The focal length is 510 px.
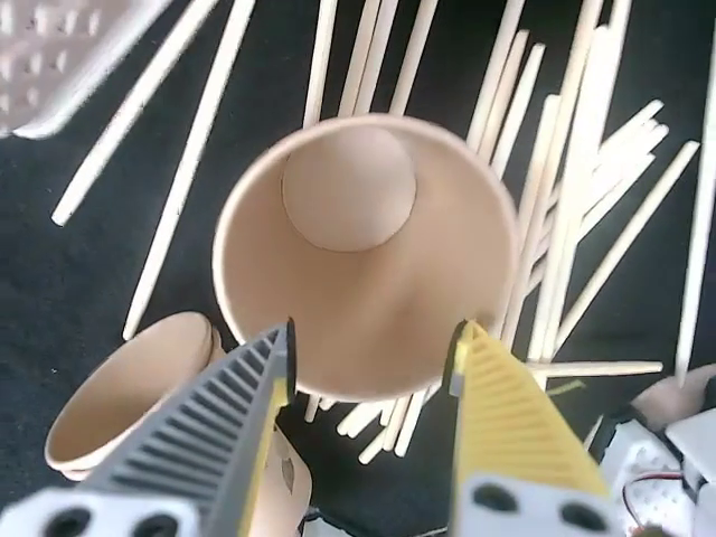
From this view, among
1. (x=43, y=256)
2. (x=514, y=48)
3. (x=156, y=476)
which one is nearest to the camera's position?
(x=156, y=476)

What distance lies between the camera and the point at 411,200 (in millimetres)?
218

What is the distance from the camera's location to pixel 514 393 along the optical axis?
101 mm

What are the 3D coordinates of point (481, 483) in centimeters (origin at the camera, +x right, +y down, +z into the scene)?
(2.2, 3.5, 8.1)

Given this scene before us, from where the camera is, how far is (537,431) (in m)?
0.091

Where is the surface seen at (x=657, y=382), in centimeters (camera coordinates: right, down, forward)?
(15.6, 6.0, 25.6)

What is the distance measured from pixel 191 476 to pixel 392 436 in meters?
0.202

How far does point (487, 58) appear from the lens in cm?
20.0

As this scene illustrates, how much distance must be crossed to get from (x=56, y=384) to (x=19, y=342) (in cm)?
2.7

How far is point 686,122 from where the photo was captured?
0.212m

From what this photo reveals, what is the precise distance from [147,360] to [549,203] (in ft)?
0.634

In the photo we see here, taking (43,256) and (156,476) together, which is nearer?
(156,476)

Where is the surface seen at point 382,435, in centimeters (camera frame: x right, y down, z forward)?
(1.9, 9.1, 26.7)

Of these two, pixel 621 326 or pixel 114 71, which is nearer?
pixel 114 71

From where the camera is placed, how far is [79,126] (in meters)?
0.207

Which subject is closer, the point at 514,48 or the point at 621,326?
the point at 514,48

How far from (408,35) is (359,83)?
0.083 ft

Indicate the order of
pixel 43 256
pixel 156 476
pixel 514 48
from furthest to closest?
pixel 43 256, pixel 514 48, pixel 156 476

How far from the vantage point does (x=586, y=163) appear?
21.6 centimetres

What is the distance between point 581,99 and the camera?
207mm

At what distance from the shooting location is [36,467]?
0.271 metres

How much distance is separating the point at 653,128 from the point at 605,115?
0.022 meters

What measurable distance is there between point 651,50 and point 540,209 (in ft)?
0.241
